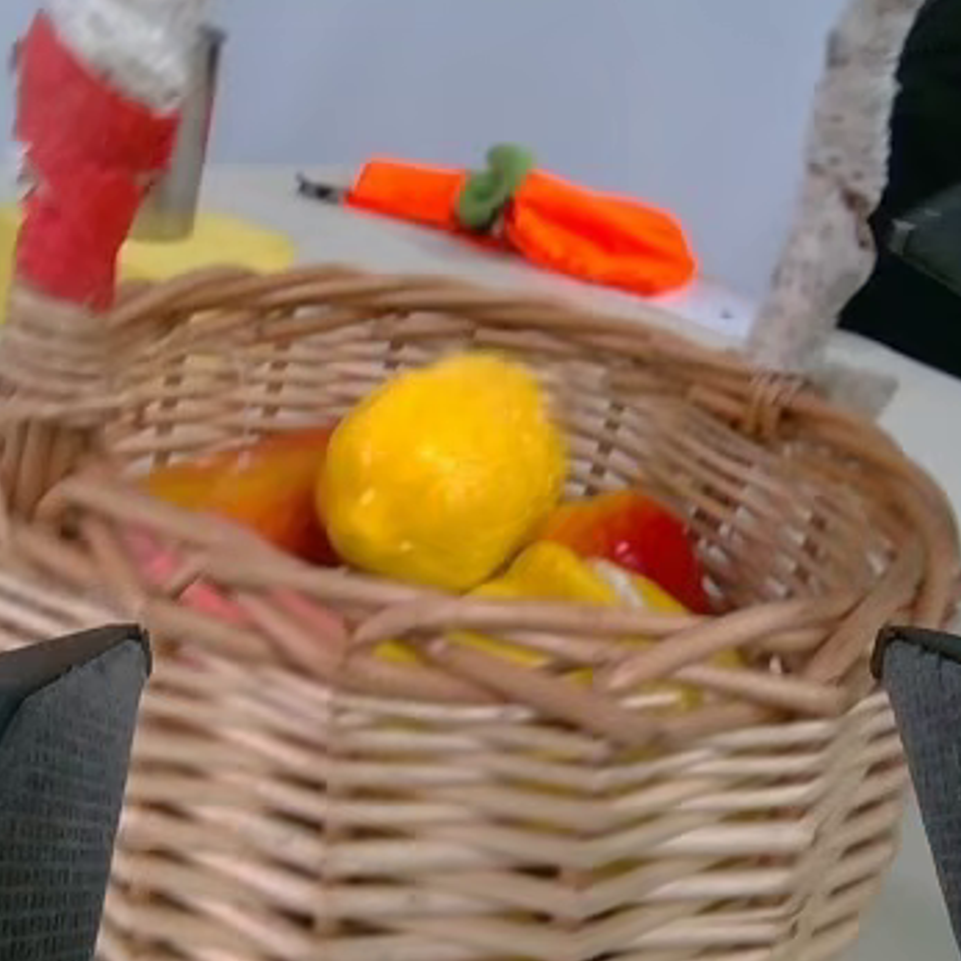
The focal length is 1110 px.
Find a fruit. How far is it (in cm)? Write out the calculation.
Position in the image: (450, 461)
Endpoints: (366, 397), (517, 548)
Apparent size = sqrt((517 - 366)**2 + (548 - 397)**2) = 214 px
Real size ~ 4.7 cm
Distance from the camera = focal length * real size / apparent size = 1110 * 4.7 / 214 = 24.4 cm
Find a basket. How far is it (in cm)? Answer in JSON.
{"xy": [455, 901], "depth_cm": 15.5}
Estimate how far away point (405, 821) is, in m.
0.150
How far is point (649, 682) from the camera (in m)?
0.143
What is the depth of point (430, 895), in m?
0.155
